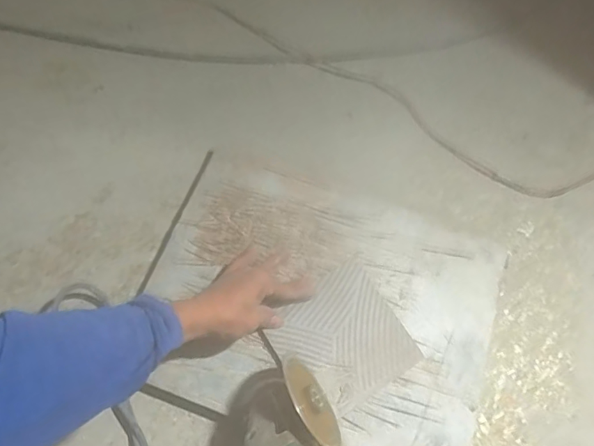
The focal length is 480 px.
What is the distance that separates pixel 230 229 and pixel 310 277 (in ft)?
0.41

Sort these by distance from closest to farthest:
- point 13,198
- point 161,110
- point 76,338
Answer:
point 76,338, point 13,198, point 161,110

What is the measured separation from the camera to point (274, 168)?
0.69 m

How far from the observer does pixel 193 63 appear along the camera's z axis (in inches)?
30.87

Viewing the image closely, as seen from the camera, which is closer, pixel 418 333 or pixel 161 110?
pixel 418 333

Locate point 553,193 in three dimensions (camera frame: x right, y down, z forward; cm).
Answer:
(38.7, -4.5, 72.3)

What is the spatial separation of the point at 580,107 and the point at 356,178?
1.371 ft

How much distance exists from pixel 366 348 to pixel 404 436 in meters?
0.10

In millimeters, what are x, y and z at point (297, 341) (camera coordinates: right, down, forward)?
(0, 140, 569)

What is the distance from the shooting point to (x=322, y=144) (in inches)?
28.53

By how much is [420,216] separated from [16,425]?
52.0cm

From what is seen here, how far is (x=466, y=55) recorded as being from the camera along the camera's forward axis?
0.85m

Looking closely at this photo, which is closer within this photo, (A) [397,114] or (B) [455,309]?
(B) [455,309]

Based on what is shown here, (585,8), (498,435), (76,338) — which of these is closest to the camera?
(76,338)

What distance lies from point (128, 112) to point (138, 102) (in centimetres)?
2.2

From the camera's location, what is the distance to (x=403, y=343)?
58.5 centimetres

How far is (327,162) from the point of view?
705 millimetres

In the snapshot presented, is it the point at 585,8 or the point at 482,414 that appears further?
the point at 585,8

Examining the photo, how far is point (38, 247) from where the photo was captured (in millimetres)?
620

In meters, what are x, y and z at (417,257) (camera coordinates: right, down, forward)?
(0.160, 0.046, 0.636)

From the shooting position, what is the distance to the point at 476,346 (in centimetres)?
59.0

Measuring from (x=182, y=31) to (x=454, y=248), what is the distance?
22.45 inches

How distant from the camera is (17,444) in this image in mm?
342
